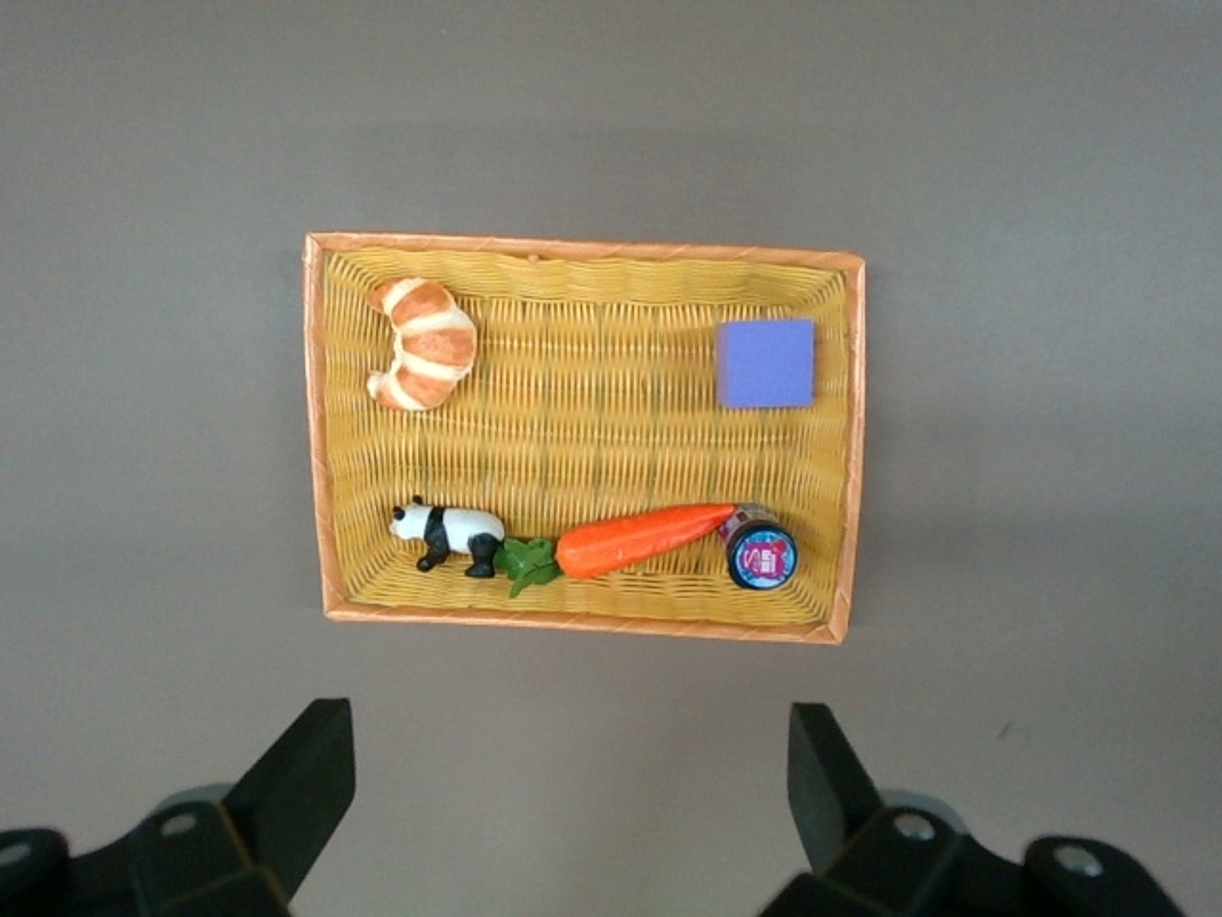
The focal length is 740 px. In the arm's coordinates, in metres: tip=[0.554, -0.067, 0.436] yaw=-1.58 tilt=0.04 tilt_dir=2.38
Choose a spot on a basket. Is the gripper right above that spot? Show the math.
Basket: pixel (587, 419)
Spot straight below the gripper: (617, 482)
Error right in the picture ≈ -0.023 m
Error up in the picture ≈ 0.051 m
Picture right, in the arm's axes = (cos(yaw), sin(yaw)) = (cos(-1.58), sin(-1.58)) = (-0.009, -1.000)
Picture up, in the arm's axes = (-sin(yaw), cos(yaw)) = (1.000, -0.009)
Move = error right × picture right + error up × picture up = -0.023 × (-0.009, -1.000) + 0.051 × (1.000, -0.009) = (0.051, 0.023) m
Target = tip + move = (0.554, -0.067) + (0.051, 0.023) = (0.605, -0.044) m
Length of the move = √(0.051² + 0.023²) = 0.056 m
Lined up (within 0.02 m)? 0.056 ≥ 0.02, so no
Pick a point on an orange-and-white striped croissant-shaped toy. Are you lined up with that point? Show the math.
Orange-and-white striped croissant-shaped toy: pixel (434, 333)
Spot straight below the gripper: (617, 482)
Error right in the picture ≈ -0.129 m
Error up in the picture ≈ 0.118 m
Picture right, in the arm's axes = (cos(yaw), sin(yaw)) = (cos(-1.58), sin(-1.58)) = (-0.009, -1.000)
Picture up, in the arm's axes = (-sin(yaw), cos(yaw)) = (1.000, -0.009)
Move = error right × picture right + error up × picture up = -0.129 × (-0.009, -1.000) + 0.118 × (1.000, -0.009) = (0.119, 0.128) m
Target = tip + move = (0.554, -0.067) + (0.119, 0.128) = (0.673, 0.061) m
Length of the move = √(0.119² + 0.128²) = 0.175 m
Lined up (within 0.02 m)? 0.175 ≥ 0.02, so no
